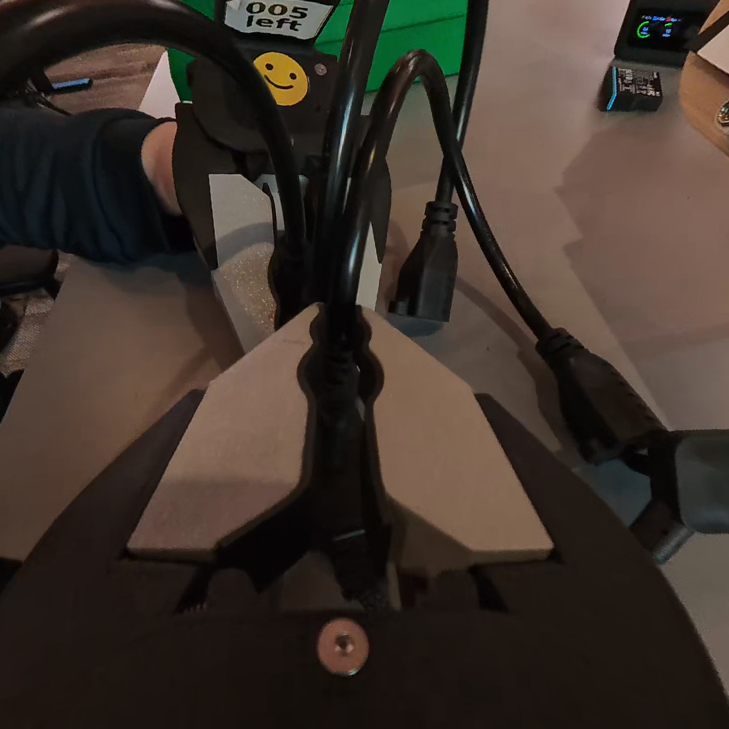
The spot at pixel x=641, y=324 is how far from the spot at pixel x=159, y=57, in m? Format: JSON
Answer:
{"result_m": 3.467}
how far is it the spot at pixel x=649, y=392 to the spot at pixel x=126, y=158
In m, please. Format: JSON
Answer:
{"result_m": 0.313}
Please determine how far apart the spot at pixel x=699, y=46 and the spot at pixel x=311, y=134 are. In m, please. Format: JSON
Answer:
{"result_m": 0.194}
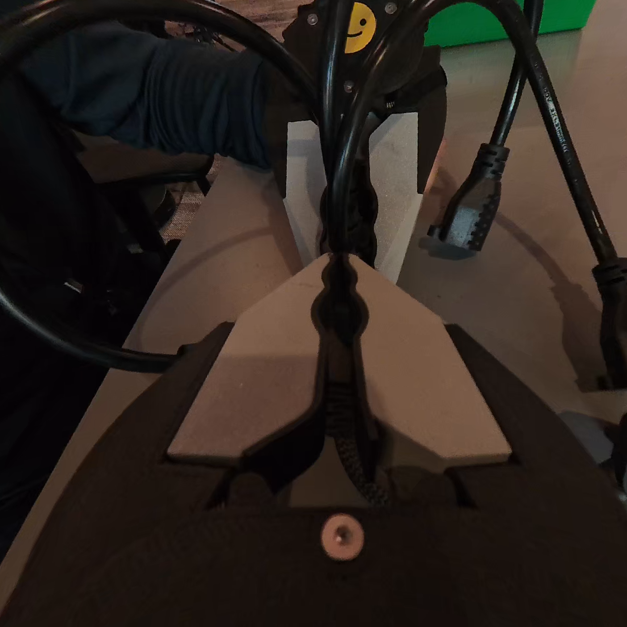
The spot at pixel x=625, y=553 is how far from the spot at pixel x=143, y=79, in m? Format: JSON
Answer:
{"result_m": 0.437}
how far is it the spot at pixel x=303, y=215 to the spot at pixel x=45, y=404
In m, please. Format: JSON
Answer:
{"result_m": 0.310}
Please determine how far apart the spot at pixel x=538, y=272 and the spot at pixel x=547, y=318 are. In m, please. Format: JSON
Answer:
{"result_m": 0.033}
